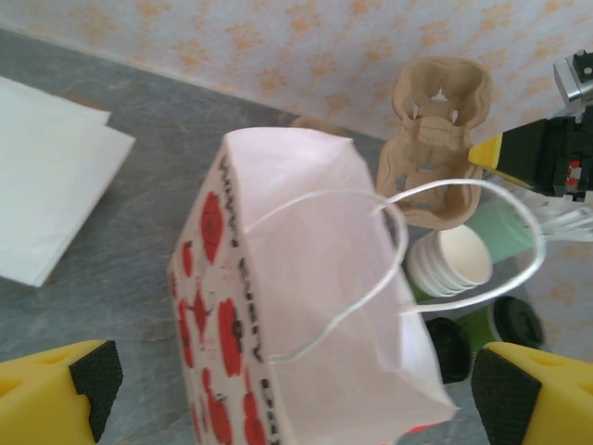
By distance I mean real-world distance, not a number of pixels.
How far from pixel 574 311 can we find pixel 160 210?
2.705ft

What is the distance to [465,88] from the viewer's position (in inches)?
16.54

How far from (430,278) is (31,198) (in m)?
0.467

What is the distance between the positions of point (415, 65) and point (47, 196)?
42.6cm

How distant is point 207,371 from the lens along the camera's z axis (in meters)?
0.306

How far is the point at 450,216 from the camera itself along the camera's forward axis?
0.373 m

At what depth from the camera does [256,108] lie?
0.654 meters

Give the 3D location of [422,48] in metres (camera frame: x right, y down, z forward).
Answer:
(0.224, -0.301, 0.623)

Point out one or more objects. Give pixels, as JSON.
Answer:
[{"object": "red-printed paper bag", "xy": [277, 306]}]

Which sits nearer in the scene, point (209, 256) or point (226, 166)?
point (226, 166)

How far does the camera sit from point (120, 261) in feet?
1.411

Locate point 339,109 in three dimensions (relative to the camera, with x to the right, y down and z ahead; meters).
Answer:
(0.096, -0.228, 0.731)

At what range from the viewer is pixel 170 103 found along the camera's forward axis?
0.571m

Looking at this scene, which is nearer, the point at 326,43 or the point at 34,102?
the point at 34,102

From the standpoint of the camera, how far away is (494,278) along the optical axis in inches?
29.15

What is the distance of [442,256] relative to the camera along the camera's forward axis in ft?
1.486

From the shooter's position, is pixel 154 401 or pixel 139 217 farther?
pixel 139 217

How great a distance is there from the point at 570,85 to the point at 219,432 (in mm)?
425
